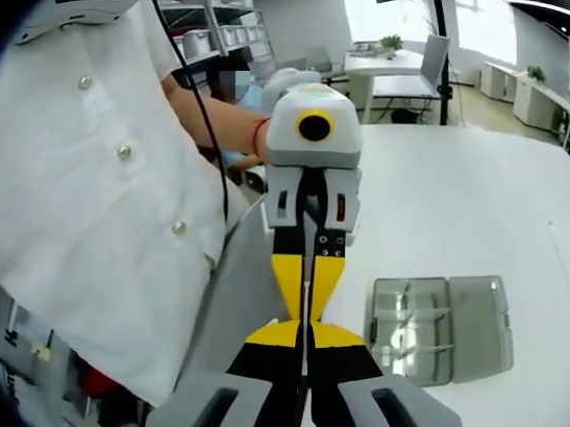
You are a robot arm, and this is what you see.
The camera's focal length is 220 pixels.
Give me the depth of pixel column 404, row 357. I'd estimate 23.0cm.
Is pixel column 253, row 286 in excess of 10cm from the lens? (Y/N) Y
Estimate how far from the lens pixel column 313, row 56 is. I'd say 300.0cm.
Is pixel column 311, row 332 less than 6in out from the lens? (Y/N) Y
